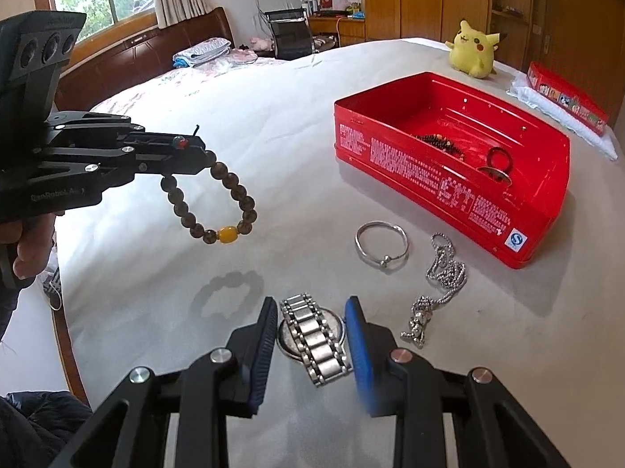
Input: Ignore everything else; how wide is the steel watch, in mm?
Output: About 27 mm
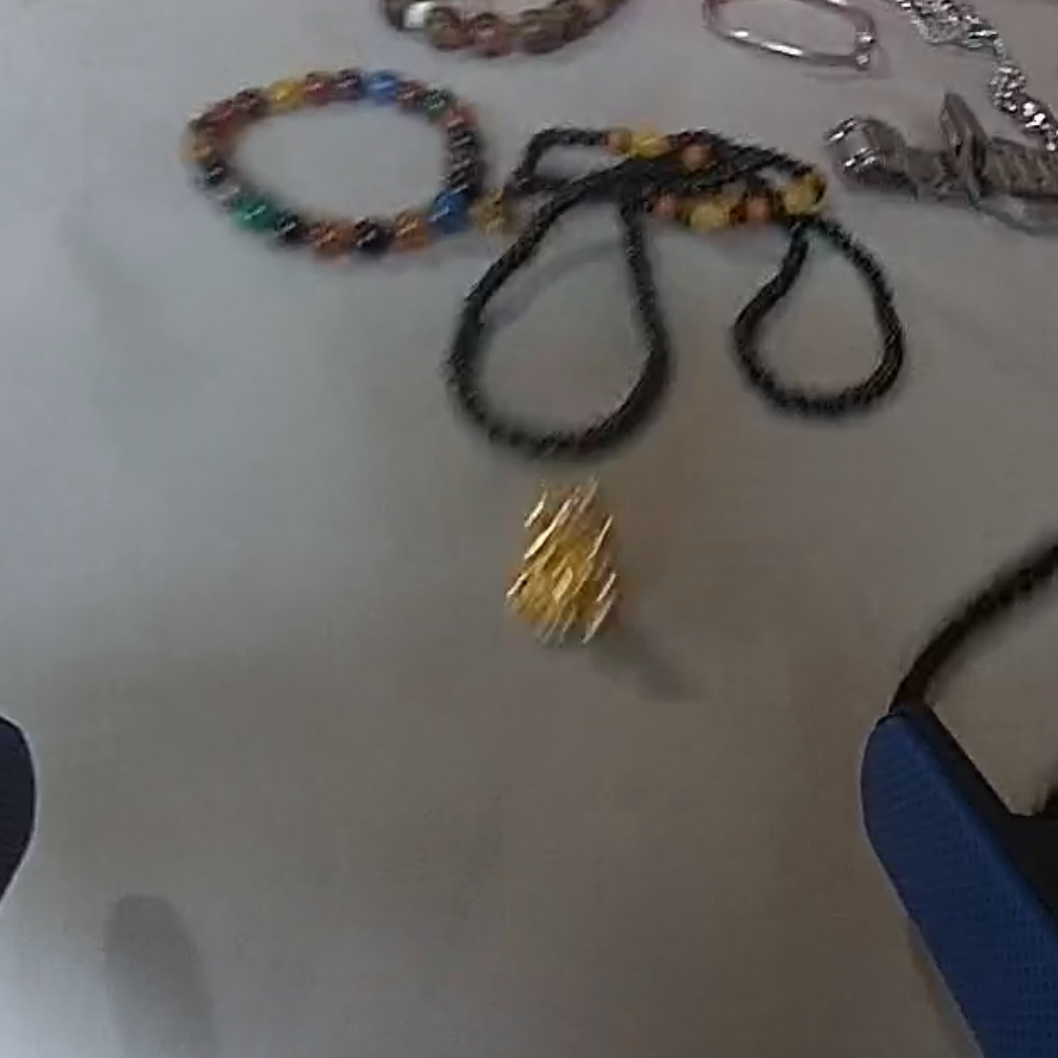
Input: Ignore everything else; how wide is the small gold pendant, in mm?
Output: About 15 mm
